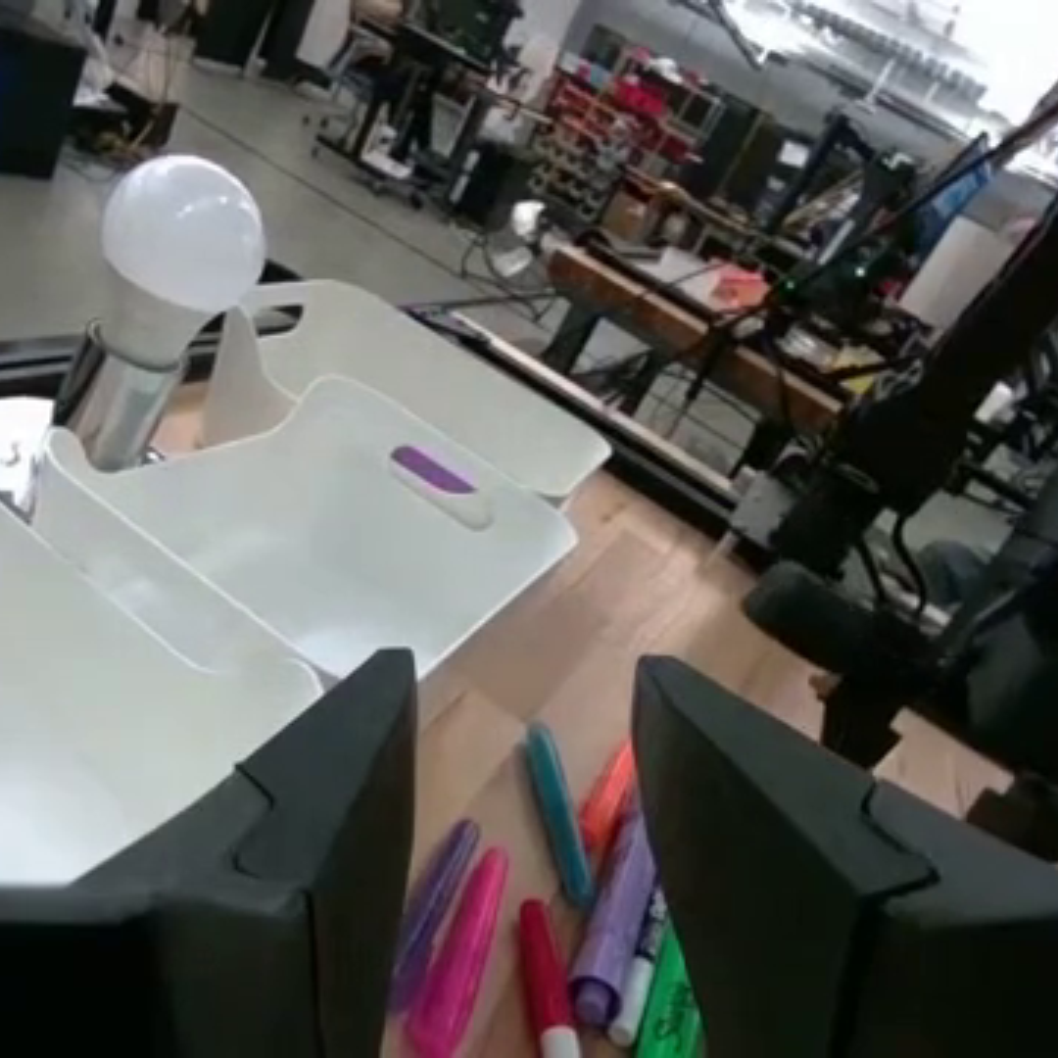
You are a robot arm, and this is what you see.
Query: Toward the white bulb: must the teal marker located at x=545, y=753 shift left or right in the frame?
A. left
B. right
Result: A
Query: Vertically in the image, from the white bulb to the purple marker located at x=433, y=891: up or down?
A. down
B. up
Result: A
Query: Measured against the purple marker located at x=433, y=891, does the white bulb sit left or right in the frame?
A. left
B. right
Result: A
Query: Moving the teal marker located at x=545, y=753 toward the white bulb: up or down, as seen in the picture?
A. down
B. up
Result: B
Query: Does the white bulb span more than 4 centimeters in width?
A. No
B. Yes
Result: B
